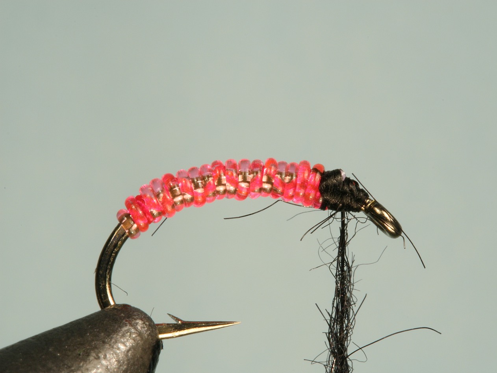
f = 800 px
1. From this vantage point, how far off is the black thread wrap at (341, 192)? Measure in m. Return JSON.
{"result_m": 0.038}
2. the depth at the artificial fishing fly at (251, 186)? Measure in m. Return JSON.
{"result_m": 0.038}
